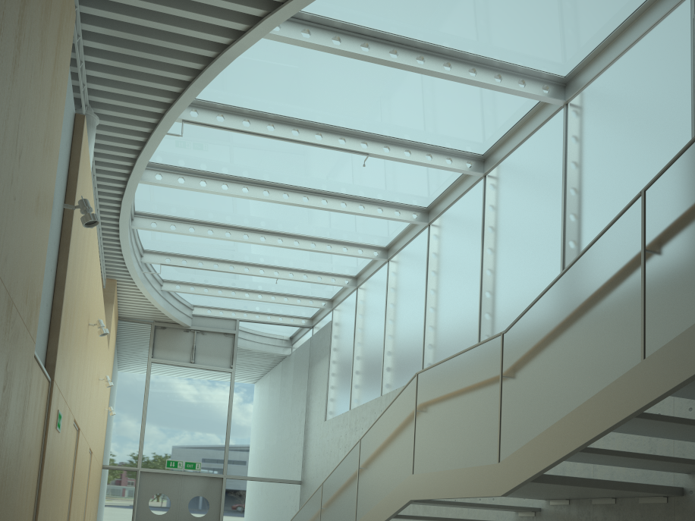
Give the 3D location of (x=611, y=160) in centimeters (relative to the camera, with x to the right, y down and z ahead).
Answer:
(258, -93, 683)

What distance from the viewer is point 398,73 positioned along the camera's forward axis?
7.76 metres

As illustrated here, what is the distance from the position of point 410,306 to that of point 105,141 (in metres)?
5.21

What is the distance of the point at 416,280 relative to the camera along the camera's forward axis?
1092 cm

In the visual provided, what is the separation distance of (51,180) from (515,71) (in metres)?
5.35

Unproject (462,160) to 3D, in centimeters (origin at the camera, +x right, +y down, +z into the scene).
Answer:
(154, -127, 934)

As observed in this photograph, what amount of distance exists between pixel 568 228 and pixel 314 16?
3.27 metres

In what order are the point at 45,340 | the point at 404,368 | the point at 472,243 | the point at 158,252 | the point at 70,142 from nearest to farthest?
the point at 45,340, the point at 70,142, the point at 472,243, the point at 404,368, the point at 158,252

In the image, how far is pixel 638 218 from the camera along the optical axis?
386 centimetres

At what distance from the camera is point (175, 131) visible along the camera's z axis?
883cm

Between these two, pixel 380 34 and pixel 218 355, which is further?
pixel 218 355

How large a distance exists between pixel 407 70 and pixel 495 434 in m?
4.11

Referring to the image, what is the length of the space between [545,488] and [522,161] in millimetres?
4754

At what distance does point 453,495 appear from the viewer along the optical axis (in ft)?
16.5

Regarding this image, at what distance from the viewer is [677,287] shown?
3.42 m

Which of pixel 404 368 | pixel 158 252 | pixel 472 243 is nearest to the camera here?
pixel 472 243

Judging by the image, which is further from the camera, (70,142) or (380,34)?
(380,34)

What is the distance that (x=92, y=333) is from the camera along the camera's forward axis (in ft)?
26.0

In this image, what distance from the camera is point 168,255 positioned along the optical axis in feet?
42.1

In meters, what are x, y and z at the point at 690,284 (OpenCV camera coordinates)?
(1.73, 0.12, 3.35)

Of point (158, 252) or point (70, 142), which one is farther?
point (158, 252)

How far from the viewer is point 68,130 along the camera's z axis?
5090mm

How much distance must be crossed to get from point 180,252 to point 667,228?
407 inches
